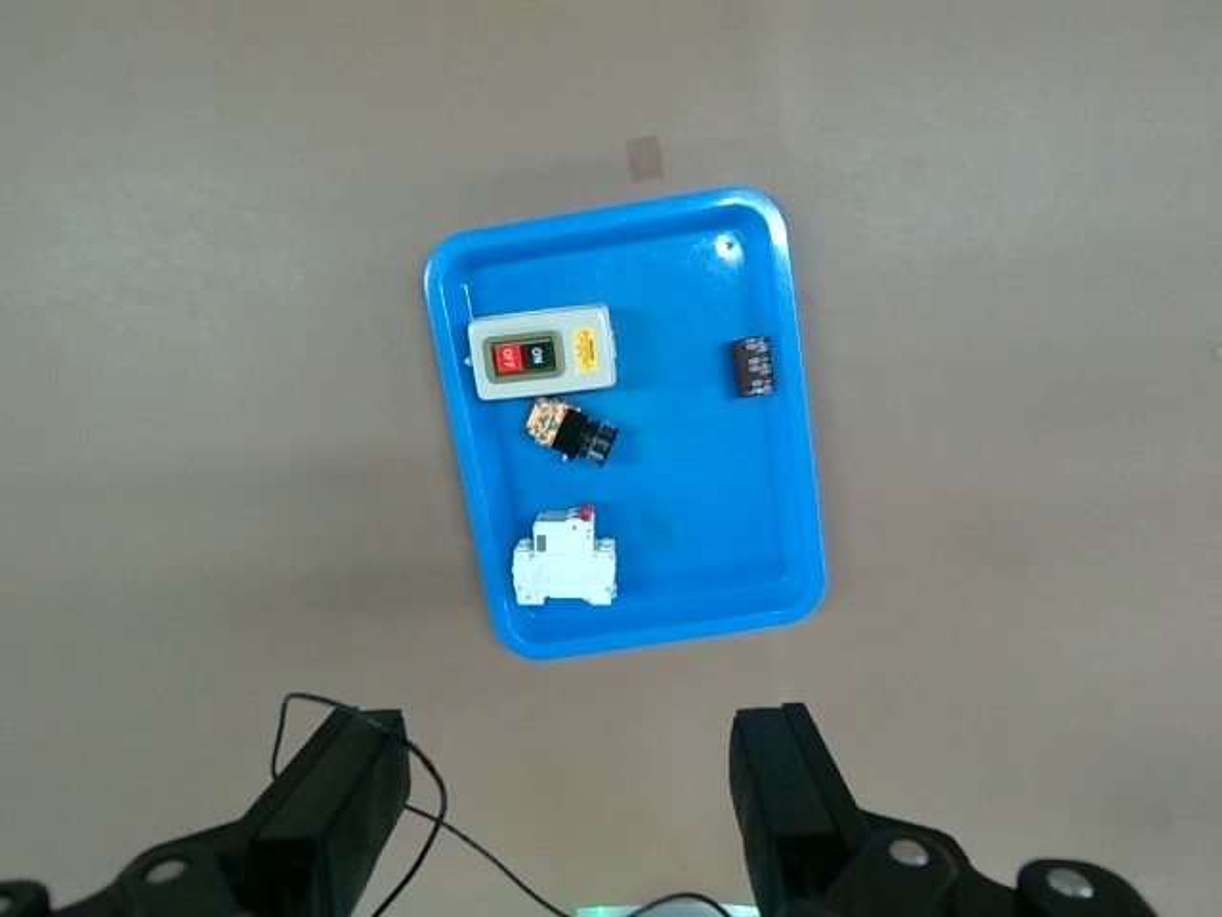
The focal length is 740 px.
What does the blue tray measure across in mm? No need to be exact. About 260 mm.
